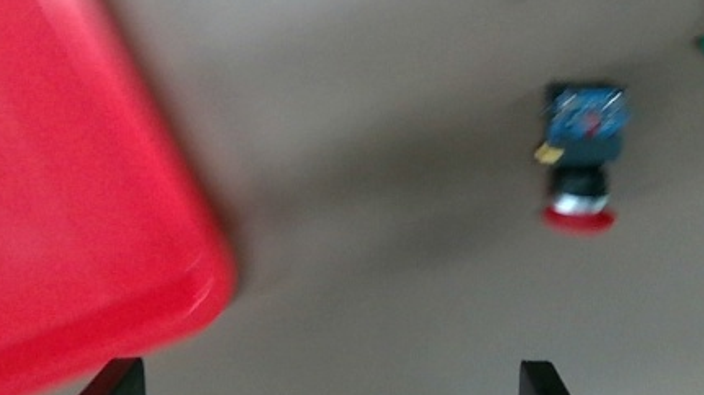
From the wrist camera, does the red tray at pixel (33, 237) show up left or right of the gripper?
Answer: Left.
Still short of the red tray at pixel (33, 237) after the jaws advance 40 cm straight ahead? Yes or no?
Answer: No.
